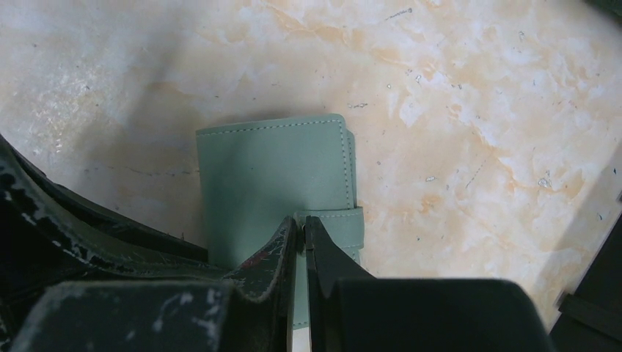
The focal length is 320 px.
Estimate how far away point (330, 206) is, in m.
0.155
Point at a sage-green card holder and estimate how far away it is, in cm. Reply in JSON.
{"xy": [277, 171], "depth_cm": 14.8}
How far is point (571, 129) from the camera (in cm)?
21.1
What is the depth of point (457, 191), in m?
0.194
